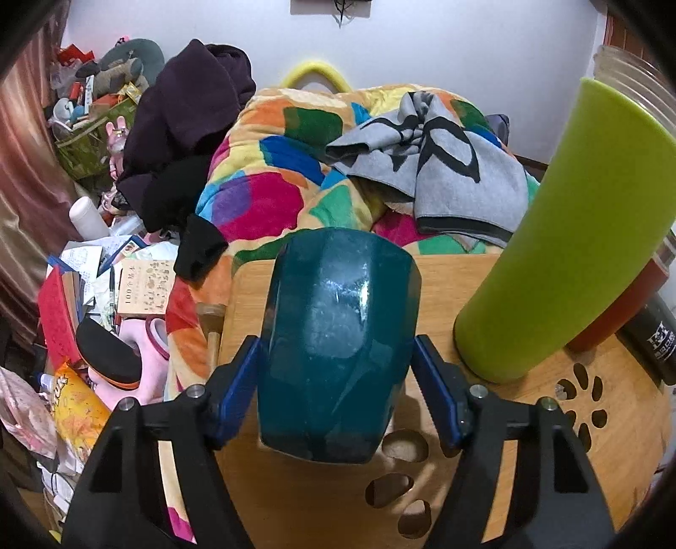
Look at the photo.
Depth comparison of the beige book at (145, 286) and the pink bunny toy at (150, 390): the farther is the beige book.
